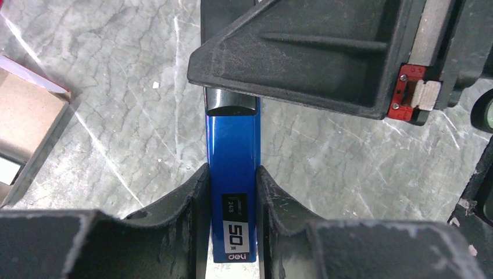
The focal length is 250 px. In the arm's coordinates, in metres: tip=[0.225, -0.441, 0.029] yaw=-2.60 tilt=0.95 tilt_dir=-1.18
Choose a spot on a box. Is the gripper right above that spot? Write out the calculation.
Box: at (35, 100)
Going straight down, the gripper lands at: (235, 170)
Offset right in the picture ~ -0.117 m
Offset up in the picture ~ 0.040 m
Picture right, in the arm's axes = (cos(yaw), sin(yaw)) = (cos(-2.60), sin(-2.60)) = (-0.857, -0.516)
Picture up, in the arm's axes = (-sin(yaw), cos(yaw)) = (0.516, -0.857)
Move = offset right * picture right + offset up * picture up = -0.117 * (-0.857, -0.516) + 0.040 * (0.516, -0.857) = (0.121, 0.026) m
New position = tip + move = (0.225, -0.441) + (0.121, 0.026) = (0.346, -0.415) m
Distance to move = sqrt(0.121**2 + 0.026**2) = 0.124 m
Lined up (within 0.02 m)? 0.124 >= 0.02, so no
